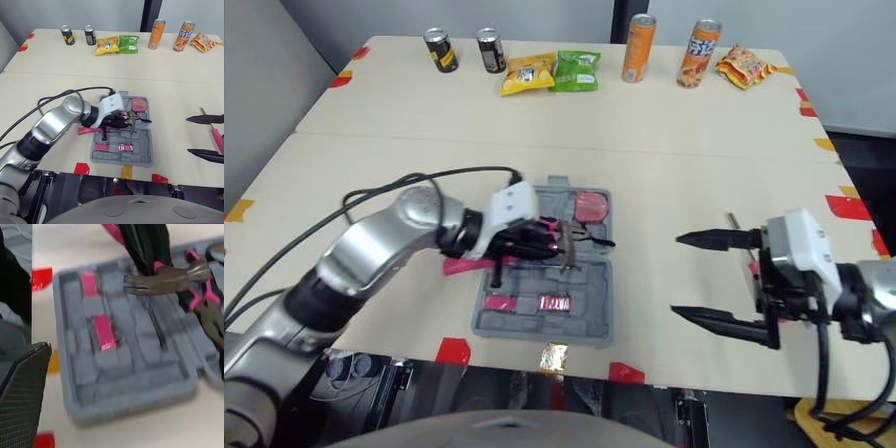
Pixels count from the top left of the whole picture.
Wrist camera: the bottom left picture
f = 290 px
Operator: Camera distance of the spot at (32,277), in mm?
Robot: about 396 millimetres
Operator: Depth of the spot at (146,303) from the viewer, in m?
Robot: about 0.313 metres
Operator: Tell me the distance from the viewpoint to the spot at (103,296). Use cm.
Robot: about 33.1 centimetres
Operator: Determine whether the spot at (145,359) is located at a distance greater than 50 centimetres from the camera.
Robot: no
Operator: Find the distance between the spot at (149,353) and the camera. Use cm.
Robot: about 27.2 centimetres
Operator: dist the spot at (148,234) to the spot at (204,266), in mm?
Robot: about 62 millimetres
